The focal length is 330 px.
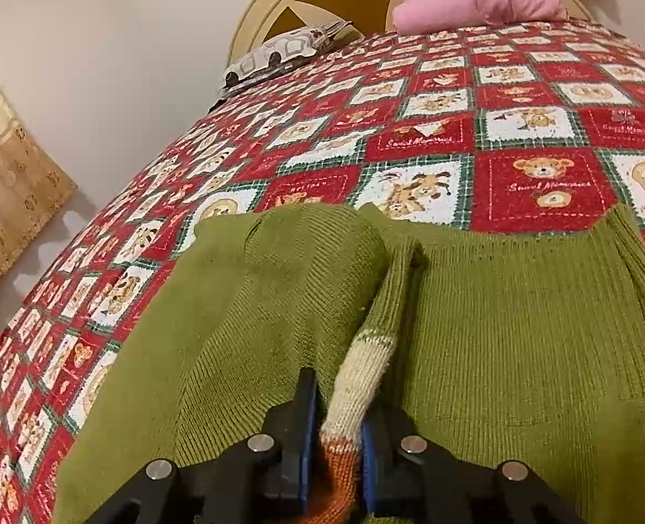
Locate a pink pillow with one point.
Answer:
(478, 3)

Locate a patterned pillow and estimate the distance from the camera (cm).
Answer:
(278, 54), 114.3 cm

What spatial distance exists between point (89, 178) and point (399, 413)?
77.88 inches

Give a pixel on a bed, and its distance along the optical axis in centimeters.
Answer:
(538, 176), 17.7 centimeters

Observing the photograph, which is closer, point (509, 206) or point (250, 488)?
point (250, 488)

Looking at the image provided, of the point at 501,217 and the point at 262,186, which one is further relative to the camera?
the point at 262,186

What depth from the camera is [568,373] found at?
0.085 m

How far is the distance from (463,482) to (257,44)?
188.3 centimetres

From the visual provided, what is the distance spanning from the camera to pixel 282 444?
0.072 metres

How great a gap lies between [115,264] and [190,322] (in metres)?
0.330

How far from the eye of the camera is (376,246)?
0.417 feet

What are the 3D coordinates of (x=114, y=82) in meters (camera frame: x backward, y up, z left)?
(-1.504, 1.111, 1.241)

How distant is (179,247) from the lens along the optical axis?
12.48 inches

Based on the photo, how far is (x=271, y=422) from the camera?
83 millimetres

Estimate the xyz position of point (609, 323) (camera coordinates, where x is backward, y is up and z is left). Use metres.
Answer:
(-0.086, -0.019, -0.104)

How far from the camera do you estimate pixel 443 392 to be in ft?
0.332

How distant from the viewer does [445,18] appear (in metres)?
0.722

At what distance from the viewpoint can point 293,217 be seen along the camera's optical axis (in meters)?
0.155

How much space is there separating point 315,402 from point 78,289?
0.505 metres

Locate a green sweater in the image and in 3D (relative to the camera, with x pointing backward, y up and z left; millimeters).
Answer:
[521,355], at (-98, -31, -70)

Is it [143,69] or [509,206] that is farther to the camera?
[143,69]
